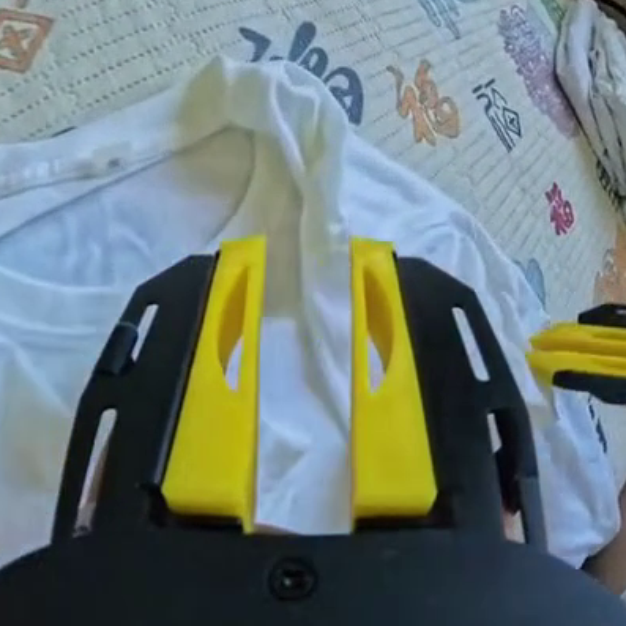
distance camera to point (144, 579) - 5.1 cm.
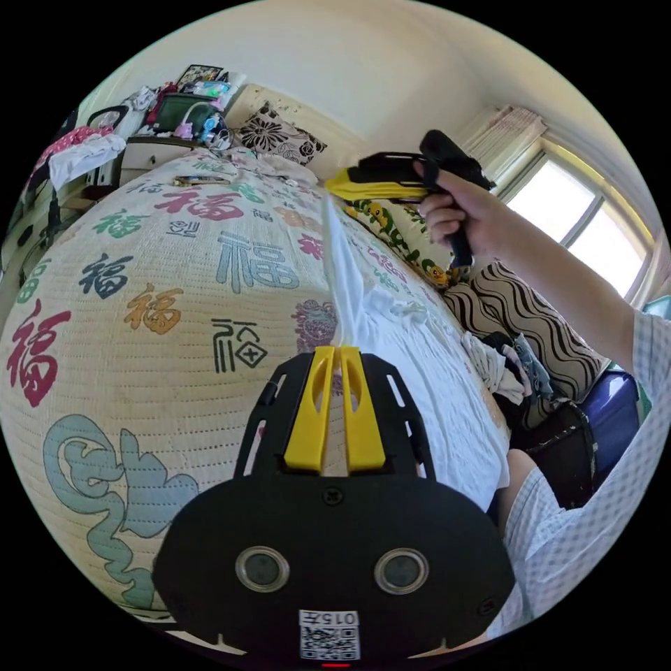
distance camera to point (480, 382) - 67.3 cm.
